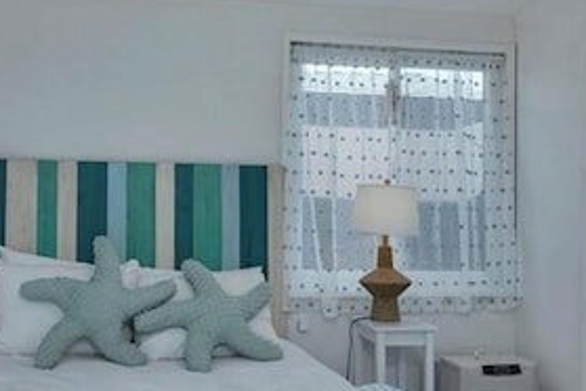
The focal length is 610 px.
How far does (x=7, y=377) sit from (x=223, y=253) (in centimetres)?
135

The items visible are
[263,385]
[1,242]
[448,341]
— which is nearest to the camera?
[263,385]

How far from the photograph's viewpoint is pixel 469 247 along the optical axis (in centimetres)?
364

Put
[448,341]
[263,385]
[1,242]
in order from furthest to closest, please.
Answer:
[448,341], [1,242], [263,385]

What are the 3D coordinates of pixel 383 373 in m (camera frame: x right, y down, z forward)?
(0.44, 0.89, 3.08)

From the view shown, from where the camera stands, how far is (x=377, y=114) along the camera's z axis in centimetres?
353

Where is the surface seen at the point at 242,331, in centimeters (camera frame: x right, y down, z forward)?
(-22, 58, 257)

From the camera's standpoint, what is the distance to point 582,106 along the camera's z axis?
318 cm

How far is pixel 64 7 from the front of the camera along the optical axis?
3163 mm

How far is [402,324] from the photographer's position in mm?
3193

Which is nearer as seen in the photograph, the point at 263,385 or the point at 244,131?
the point at 263,385

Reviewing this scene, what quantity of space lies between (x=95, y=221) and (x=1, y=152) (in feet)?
2.03

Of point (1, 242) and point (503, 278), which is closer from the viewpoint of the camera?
point (1, 242)

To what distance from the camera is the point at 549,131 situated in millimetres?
3457

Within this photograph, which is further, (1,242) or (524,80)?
(524,80)

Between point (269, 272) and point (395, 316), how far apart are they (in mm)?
699

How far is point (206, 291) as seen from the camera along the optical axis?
2.65 m

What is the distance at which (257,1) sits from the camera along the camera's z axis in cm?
341

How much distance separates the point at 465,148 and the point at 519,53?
664 millimetres

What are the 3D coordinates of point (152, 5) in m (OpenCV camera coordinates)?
(-0.78, -1.04, 3.28)

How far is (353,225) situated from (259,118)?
807 mm

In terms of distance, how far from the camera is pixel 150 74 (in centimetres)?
327

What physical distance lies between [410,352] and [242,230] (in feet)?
3.93
